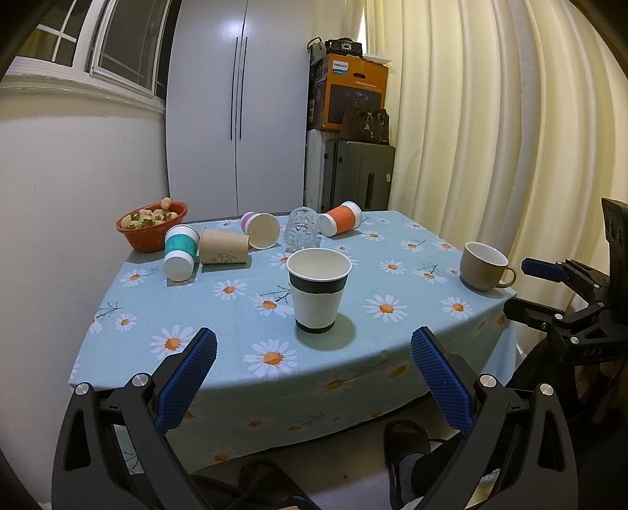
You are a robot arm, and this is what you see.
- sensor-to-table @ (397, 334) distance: 11.9 inches
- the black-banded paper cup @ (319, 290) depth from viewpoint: 10.2 inches
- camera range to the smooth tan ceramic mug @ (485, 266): 14.2 inches
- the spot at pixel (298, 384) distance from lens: 9.9 inches
